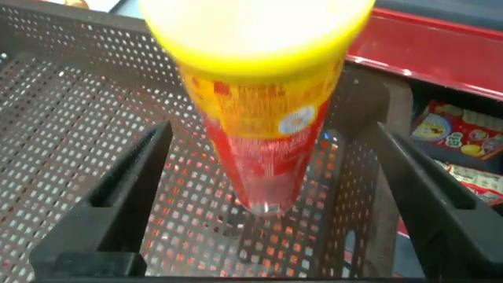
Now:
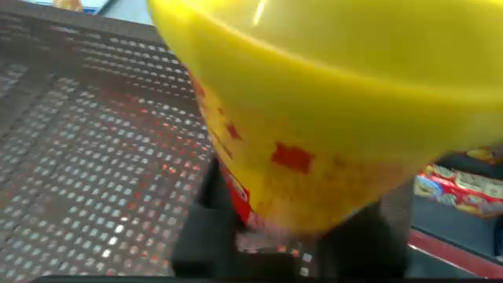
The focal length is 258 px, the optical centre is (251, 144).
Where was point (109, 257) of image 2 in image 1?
hidden
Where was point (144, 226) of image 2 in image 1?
[169, 202]
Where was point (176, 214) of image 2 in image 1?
[198, 191]
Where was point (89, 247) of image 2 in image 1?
hidden
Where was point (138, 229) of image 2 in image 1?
[164, 205]
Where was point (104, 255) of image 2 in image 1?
hidden
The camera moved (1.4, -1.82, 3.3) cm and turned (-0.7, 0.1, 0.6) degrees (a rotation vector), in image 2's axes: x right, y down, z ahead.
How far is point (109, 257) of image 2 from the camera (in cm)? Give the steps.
Match in image 1: hidden, so can't triangulate
Depth by eye: about 23.2 cm
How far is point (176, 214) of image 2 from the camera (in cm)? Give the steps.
Match in image 1: (198, 191)
Lens distortion: small
Corrected for the turn = (198, 191) rotated by (0.7, -0.1, -0.6) degrees = (198, 188)
Disparity in y = 188 - 214 = -26 px
Pixels from centre = 188 - 144 = 44 px
Depth = (focal length * move down - pixels from centre * move ahead) / disparity = (258 * (-1.82) - 44 * 3.3) / (-26) = (-469.56 - 145.2) / (-26) = -614.76 / (-26) = 23.6 cm
